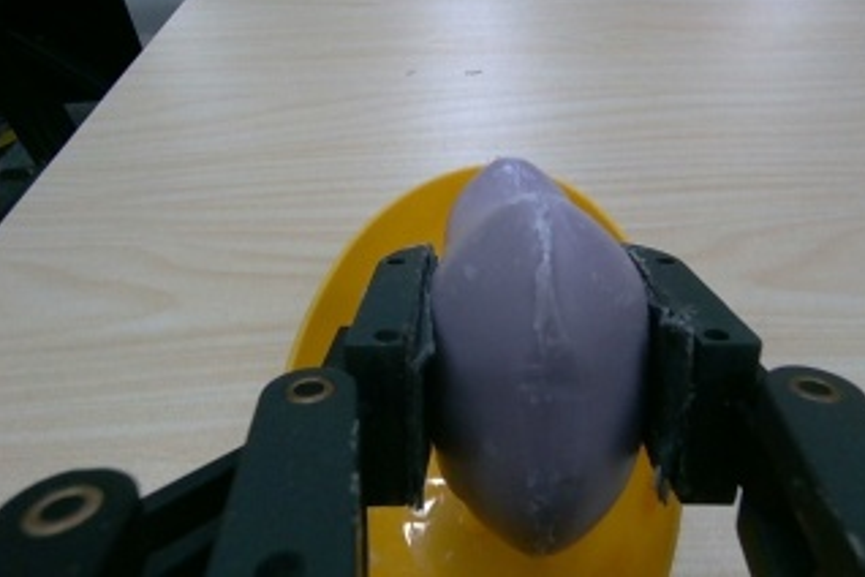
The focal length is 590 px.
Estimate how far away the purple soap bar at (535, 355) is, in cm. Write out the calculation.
Real span ≈ 2.8 cm
Edges: (439, 355), (643, 355)
Apparent span = 643 − 439 = 204 px
Depth = focal length × real span ÷ apparent span = 590 × 2.8 ÷ 204 = 8.1 cm
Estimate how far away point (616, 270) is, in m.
0.082
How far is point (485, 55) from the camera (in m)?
0.329
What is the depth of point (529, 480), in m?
0.074
